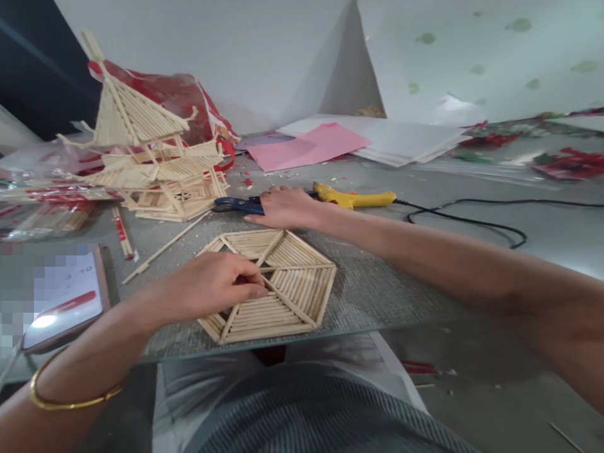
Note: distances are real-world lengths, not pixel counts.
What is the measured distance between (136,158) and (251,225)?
0.260m

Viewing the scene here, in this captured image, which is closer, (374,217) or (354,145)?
(374,217)

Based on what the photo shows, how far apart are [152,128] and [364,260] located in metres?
0.356

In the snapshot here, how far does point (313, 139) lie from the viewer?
610 millimetres

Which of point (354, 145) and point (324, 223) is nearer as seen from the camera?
point (324, 223)

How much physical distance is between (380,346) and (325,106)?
100.5 centimetres

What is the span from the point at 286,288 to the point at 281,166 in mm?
410

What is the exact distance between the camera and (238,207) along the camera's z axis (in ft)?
1.071

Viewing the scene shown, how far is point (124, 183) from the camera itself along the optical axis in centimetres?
24.0

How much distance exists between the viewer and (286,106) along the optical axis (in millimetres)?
788

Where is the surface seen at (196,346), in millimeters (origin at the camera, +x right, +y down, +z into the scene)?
(-99, 151, 173)

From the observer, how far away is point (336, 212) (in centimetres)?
24.8

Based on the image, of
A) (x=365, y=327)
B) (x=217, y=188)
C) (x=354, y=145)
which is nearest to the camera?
(x=365, y=327)

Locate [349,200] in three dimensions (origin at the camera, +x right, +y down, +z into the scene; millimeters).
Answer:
(73, -56, 346)

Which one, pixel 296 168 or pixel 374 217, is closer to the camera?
pixel 374 217

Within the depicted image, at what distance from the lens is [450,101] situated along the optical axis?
72.4cm

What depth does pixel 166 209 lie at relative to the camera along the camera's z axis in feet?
0.930

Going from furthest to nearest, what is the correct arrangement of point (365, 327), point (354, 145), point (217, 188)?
1. point (354, 145)
2. point (217, 188)
3. point (365, 327)

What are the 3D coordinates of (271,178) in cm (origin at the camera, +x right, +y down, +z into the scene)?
(-7.2, -14.8, 45.4)

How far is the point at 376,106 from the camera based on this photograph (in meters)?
0.771

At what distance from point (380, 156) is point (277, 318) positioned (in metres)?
0.503

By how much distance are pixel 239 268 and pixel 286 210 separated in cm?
12.7

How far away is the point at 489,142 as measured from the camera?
591 millimetres
